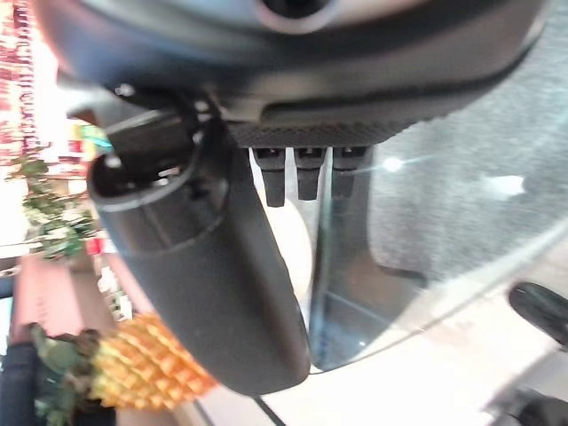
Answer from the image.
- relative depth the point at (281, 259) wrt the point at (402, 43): 3.9 cm
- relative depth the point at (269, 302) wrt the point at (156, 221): 2.2 cm
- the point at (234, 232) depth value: 5.7 cm
